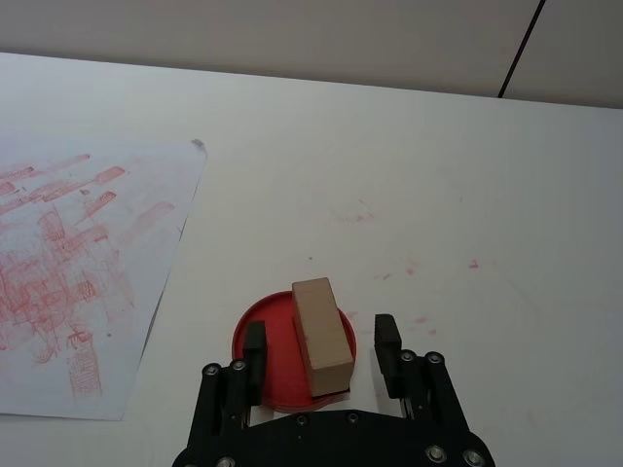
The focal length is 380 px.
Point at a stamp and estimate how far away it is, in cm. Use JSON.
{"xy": [321, 336], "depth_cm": 16.3}
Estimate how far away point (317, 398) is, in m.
0.180
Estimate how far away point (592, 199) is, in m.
0.284
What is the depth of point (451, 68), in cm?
35.7
